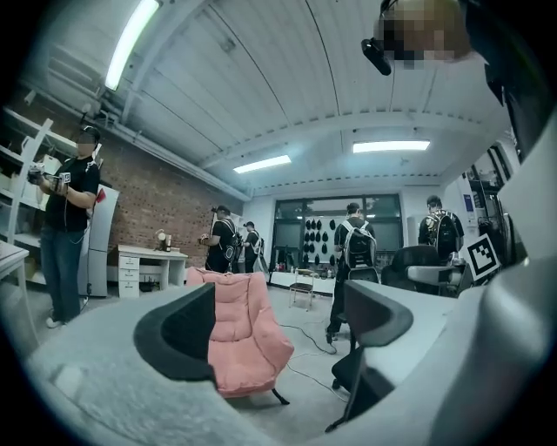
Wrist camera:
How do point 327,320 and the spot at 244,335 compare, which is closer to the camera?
spot at 244,335
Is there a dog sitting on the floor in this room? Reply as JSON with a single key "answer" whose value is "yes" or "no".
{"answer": "no"}
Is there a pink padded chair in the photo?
Yes, there is a pink padded chair near the middle of the photo.
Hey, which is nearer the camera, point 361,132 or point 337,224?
point 361,132
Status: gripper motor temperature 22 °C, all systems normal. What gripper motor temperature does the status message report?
The status message reports a gripper motor temperature of 22 °C.
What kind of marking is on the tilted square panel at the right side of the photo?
It has a black and white blocky square marker pattern, like a printed fiducial tag.
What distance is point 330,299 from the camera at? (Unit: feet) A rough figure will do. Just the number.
8
